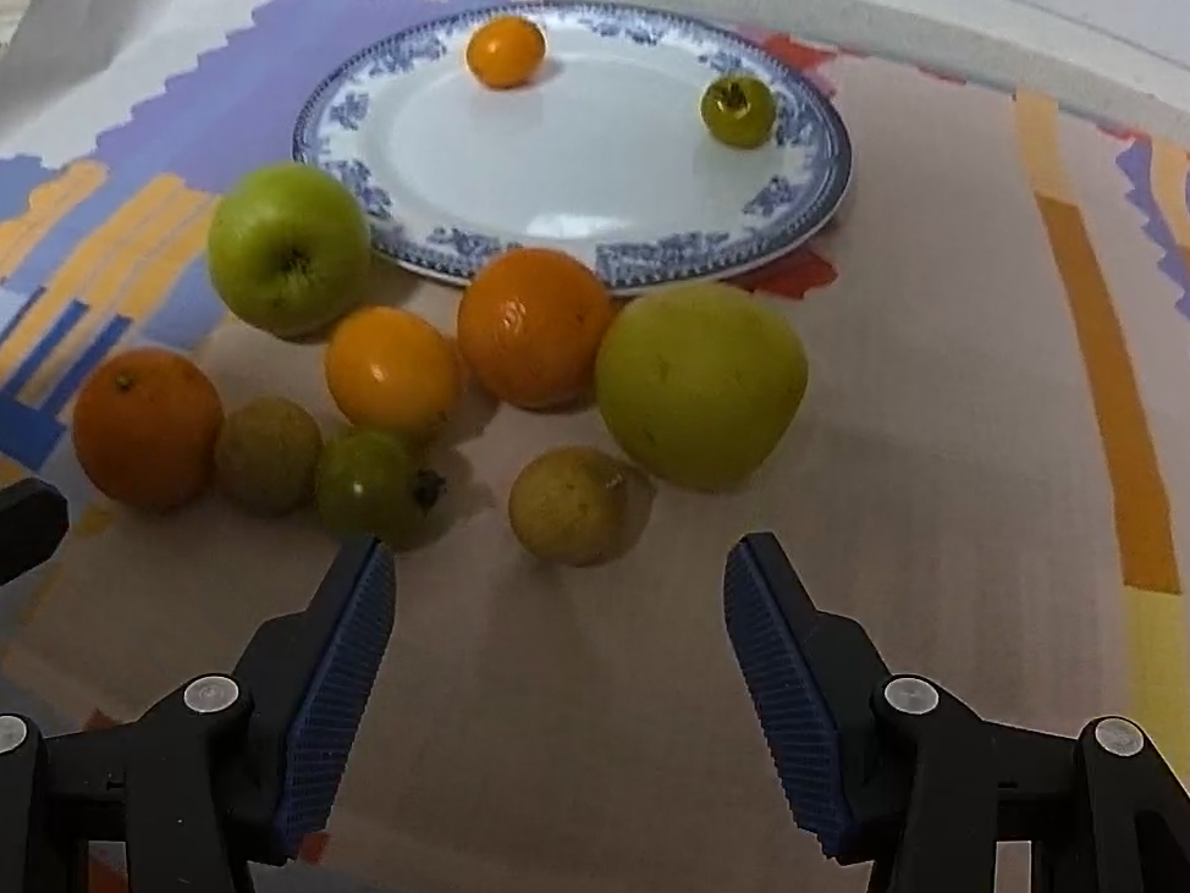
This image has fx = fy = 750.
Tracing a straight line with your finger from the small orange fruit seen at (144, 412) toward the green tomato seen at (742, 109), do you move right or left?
right
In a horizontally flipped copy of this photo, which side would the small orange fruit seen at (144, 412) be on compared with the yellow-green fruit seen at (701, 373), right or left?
right
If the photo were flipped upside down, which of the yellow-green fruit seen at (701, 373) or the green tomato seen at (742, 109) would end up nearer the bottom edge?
the green tomato
